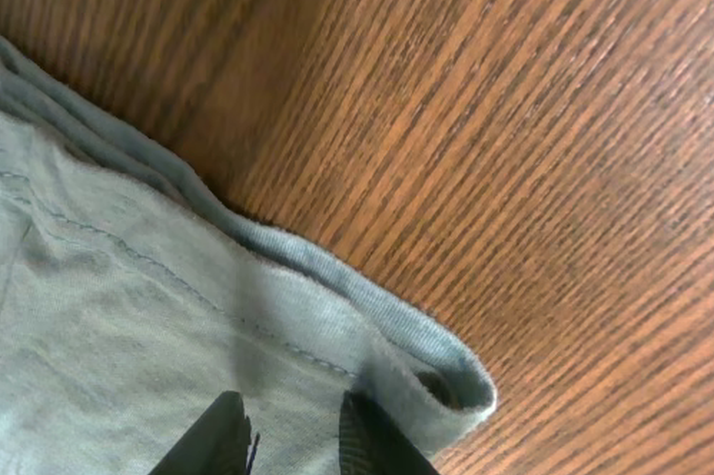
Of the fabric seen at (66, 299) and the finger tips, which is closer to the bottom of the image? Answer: The finger tips are closer to the bottom edge than the fabric seen at (66, 299).
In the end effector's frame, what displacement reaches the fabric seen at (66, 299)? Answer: To get to the fabric: 5.6 cm to the left, 1.1 cm up and 2.6 cm forward.
